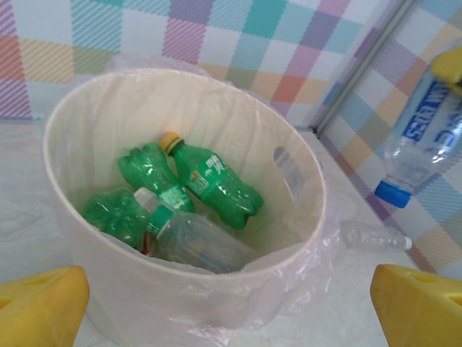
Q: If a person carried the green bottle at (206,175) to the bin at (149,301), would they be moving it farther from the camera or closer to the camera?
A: closer
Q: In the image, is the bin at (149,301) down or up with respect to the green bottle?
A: down
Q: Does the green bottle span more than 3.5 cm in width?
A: yes
